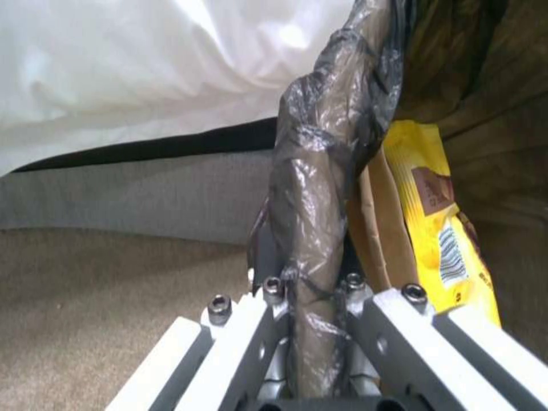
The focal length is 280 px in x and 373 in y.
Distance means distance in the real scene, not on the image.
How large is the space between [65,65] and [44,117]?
0.176 ft

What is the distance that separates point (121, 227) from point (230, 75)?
13.76 inches

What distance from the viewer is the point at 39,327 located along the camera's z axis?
1.324ft

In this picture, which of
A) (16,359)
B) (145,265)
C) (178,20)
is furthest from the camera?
(145,265)

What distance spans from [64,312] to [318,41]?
0.466 meters

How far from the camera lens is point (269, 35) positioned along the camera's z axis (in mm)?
265

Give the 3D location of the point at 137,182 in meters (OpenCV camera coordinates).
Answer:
(-0.218, -0.027, 0.452)

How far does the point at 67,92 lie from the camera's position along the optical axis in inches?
9.84

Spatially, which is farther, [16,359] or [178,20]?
[16,359]

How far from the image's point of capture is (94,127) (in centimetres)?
29.0

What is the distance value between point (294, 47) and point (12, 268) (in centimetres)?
50.2

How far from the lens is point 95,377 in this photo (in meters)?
0.394

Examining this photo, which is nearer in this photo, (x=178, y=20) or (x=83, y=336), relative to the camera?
(x=178, y=20)

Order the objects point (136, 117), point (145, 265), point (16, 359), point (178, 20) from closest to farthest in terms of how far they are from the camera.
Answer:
point (178, 20), point (136, 117), point (16, 359), point (145, 265)

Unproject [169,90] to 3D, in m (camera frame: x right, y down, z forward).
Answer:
(-0.100, -0.084, 0.273)

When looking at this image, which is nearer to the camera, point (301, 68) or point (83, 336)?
point (301, 68)

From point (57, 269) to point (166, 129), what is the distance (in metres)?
0.307

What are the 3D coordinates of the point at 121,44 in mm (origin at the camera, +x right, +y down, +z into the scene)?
(-128, -102, 236)

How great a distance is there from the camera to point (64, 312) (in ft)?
1.399

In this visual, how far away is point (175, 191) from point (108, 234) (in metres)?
0.159

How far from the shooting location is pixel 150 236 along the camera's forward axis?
529 millimetres

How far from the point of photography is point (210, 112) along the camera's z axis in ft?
1.062

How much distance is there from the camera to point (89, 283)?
461 mm
